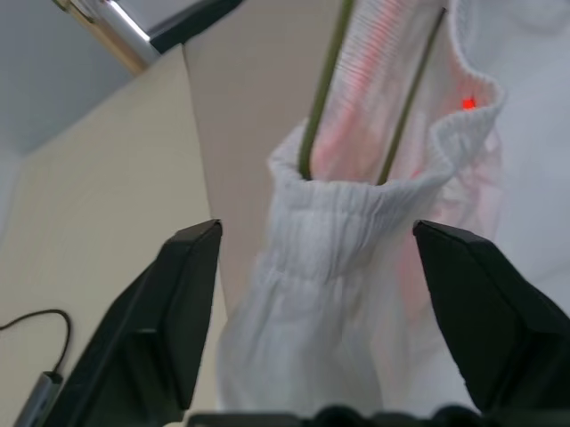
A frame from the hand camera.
Query: What's the camera's distance to the spot at pixel column 508, row 406, in centimetres? Just the number.
Result: 6.8
Query: What is the distance between the camera and the spot at pixel column 541, row 349, in centimetres? Just the number.
Result: 6.2
Query: How far away from the viewer does the spot at pixel column 462, row 316 sit, in centimetres? Just the number.
Result: 8.1
Query: How far into the scene is the spot at pixel column 551, row 360, counting from the camera, in centimetres? Just the number.
Result: 6.2
